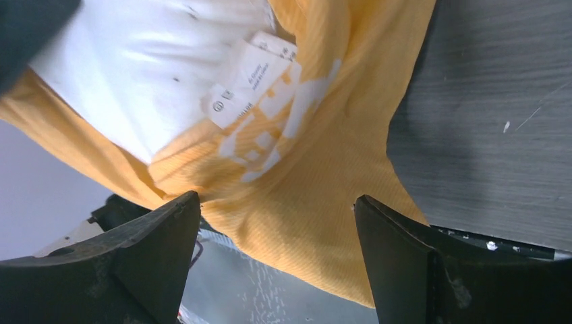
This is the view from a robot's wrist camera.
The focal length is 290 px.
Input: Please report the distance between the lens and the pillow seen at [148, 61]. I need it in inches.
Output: Maybe 5.9 inches.
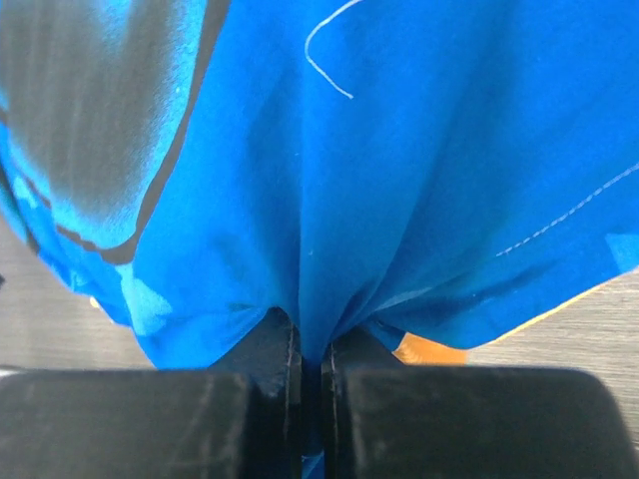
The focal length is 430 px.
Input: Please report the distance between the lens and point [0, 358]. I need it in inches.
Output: Maybe 23.9 inches.
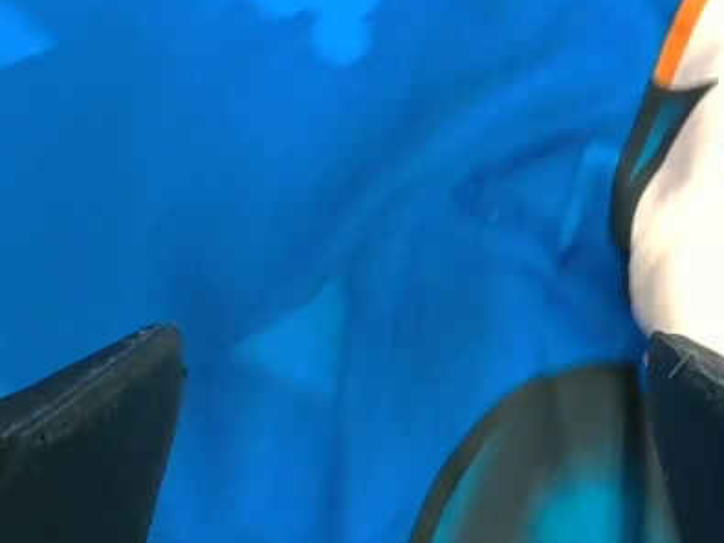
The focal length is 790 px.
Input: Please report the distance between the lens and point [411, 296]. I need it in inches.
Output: Maybe 8.8 inches.
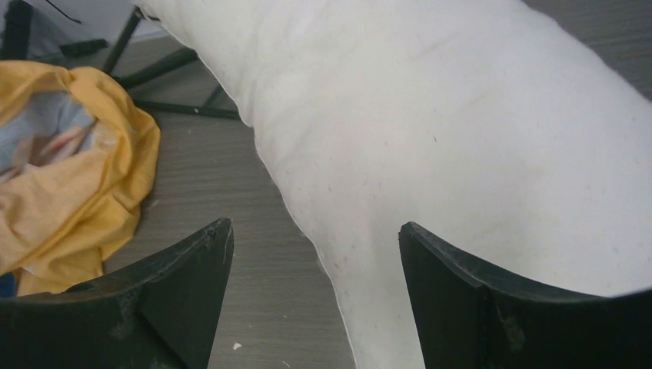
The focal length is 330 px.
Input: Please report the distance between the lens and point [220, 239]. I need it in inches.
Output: Maybe 5.2 inches.
